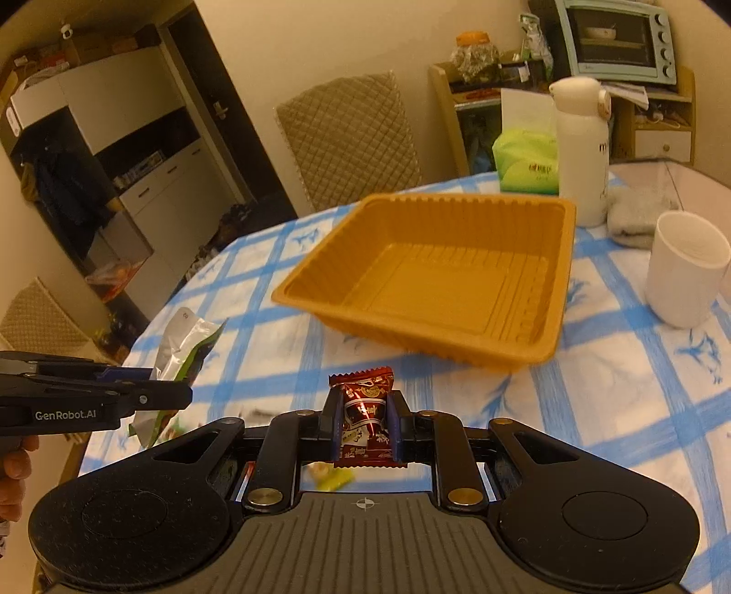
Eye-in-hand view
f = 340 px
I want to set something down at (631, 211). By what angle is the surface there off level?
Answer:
Roughly 5°.
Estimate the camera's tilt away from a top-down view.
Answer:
Roughly 52°.
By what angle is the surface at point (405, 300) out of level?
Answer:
Roughly 1°.
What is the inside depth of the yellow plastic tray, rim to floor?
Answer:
Roughly 6.5 centimeters.
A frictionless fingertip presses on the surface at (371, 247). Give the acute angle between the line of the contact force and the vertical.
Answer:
Roughly 73°.
